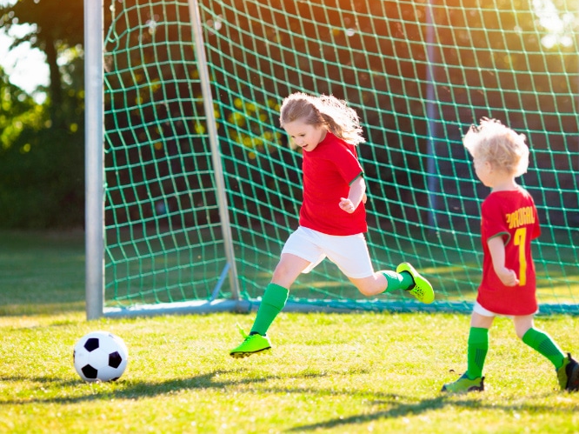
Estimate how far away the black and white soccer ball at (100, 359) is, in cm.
689.1
